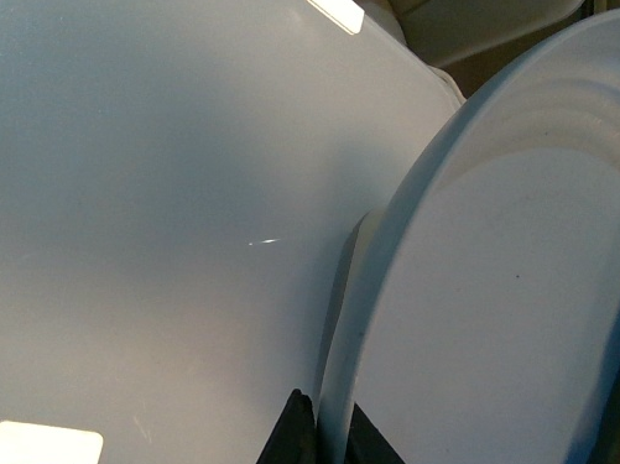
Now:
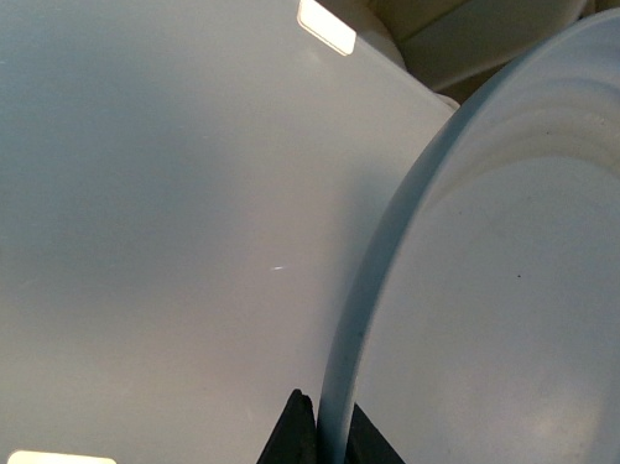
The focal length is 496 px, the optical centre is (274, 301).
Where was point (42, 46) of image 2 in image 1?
out of view
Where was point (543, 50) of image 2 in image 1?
on the gripper
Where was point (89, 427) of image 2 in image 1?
[56, 400]
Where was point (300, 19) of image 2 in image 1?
out of view
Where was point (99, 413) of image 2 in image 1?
[66, 386]
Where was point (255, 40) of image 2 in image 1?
out of view
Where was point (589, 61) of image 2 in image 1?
moved
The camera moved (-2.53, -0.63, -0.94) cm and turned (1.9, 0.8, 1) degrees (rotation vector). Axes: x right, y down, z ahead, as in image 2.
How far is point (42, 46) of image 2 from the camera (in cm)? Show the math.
Same point in image 1: out of view, so can't triangulate
Estimated depth ≈ 35.0 cm
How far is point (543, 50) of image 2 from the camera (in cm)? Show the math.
Same point in image 1: it moves with the camera, so can't triangulate
Estimated depth ≈ 9.8 cm
